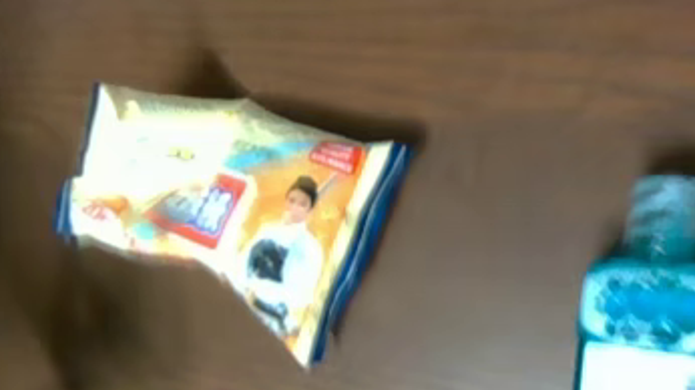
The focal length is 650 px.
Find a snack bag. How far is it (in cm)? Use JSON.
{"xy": [213, 185], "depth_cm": 36.8}
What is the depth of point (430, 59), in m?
0.365
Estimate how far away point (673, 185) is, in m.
0.292
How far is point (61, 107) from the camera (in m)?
0.486
